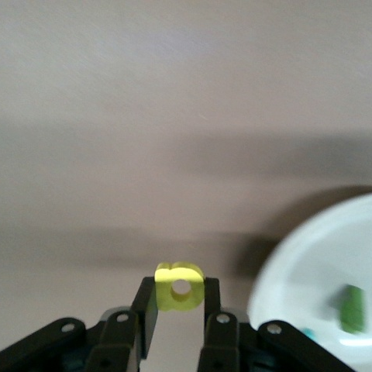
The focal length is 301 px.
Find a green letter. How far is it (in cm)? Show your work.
Location: (352, 309)
Endpoints: (352, 286), (352, 333)
Span in pixels = 333 − 286 = 47 px
Physical span ≈ 3.4 cm
Distance = focal length × physical span / span in pixels = 301 × 3.4 / 47 = 21.8 cm
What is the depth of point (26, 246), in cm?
23.8
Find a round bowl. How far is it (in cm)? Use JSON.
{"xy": [309, 287], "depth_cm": 23.4}
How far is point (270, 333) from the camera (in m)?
0.107
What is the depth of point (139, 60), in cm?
19.7
